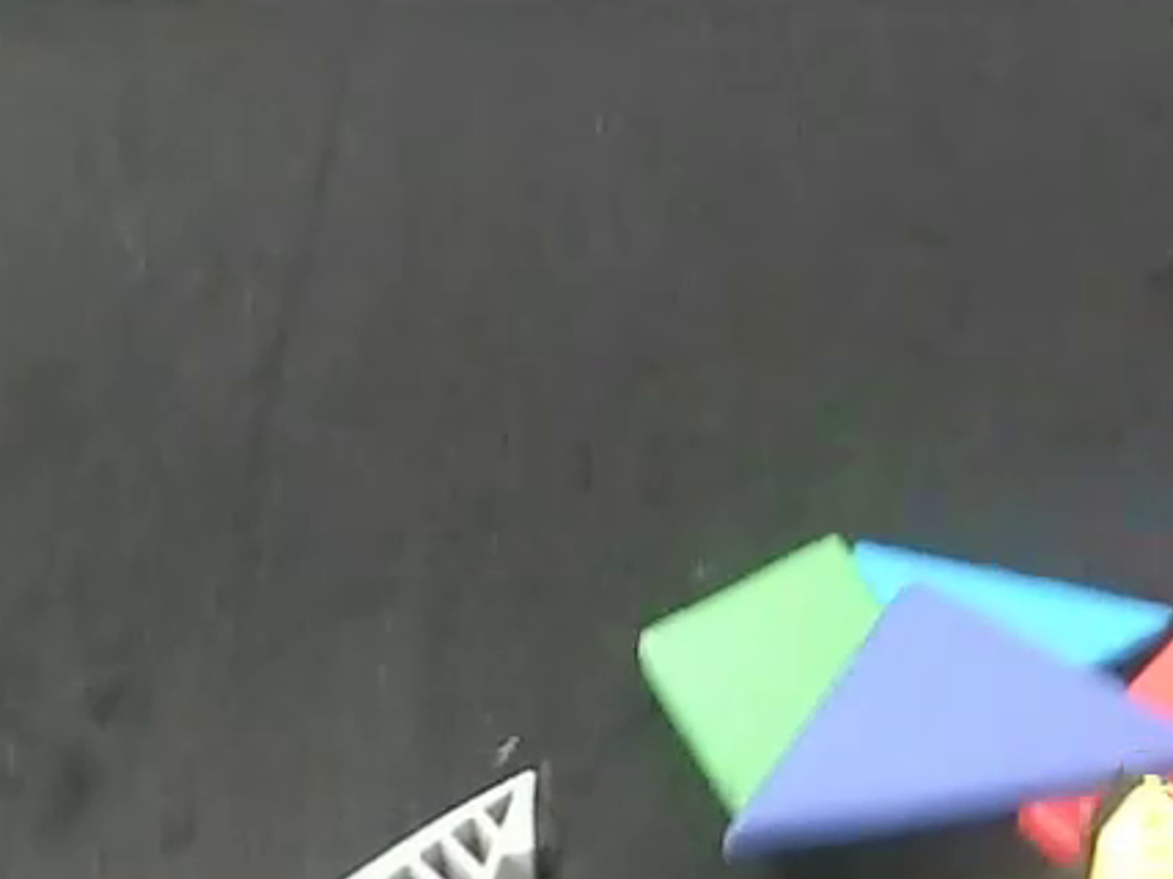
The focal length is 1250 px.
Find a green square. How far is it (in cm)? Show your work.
Position in the image: (740, 663)
Opposite edges: (678, 727), (879, 610)
Size in pixels = sqrt((879 - 678)**2 + (727 - 610)**2) = 233 px
Real size ~ 3.4 cm
Distance from the camera = focal length * real size / size in pixels = 1250 * 3.4 / 233 = 18.2 cm
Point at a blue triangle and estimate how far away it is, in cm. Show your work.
Position in the image: (949, 723)
Opposite edges: (934, 592), (974, 817)
Size in pixels = sqrt((974 - 934)**2 + (817 - 592)**2) = 229 px
Real size ~ 3.2 cm
Distance from the camera = focal length * real size / size in pixels = 1250 * 3.2 / 229 = 17.5 cm
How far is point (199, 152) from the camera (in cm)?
25.7
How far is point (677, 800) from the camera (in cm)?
18.0
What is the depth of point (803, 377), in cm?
21.6
